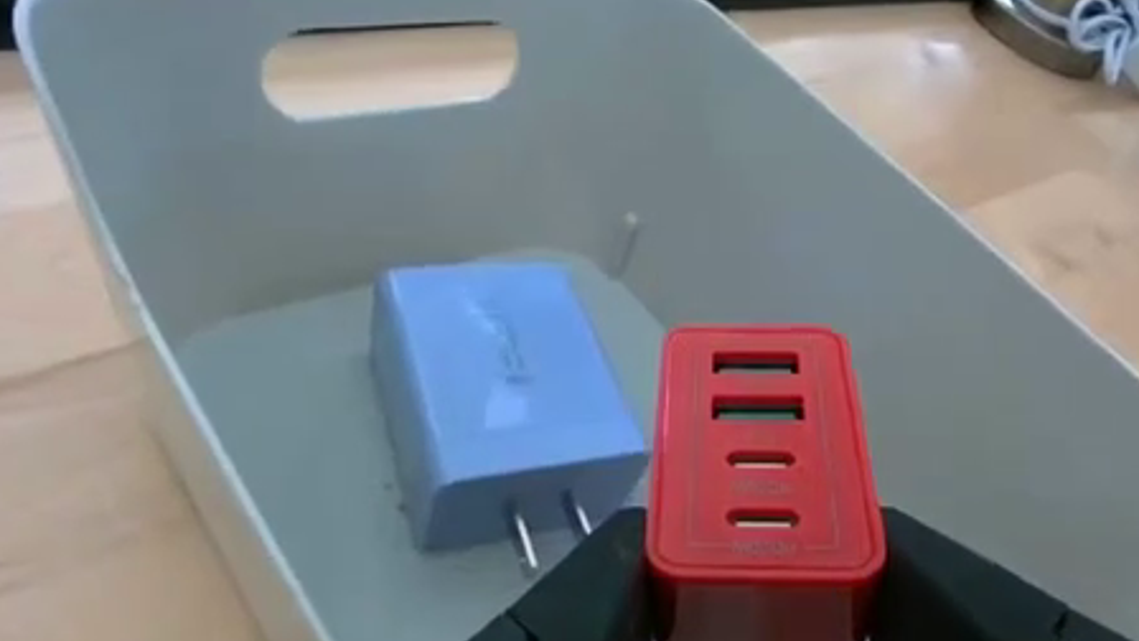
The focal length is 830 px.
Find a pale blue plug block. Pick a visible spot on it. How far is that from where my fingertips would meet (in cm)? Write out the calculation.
Where the fingertips would meet: at (751, 537), depth ≈ 11.0 cm
Pale blue plug block: at (512, 431), depth ≈ 16.2 cm
Ahead = object depth - fingertip depth = 16.2 - 11.0 = 5.2 cm
Right of the fingertips ≈ -4.2 cm
Down from the fingertips ≈ -1.2 cm
Straight-line distance = √(ahead² + right² + down²) = √(5.2² + (-4.2)² + (-1.2)²) = 6.8 cm
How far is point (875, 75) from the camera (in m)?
0.42
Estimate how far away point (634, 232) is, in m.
0.23
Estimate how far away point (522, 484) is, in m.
0.16
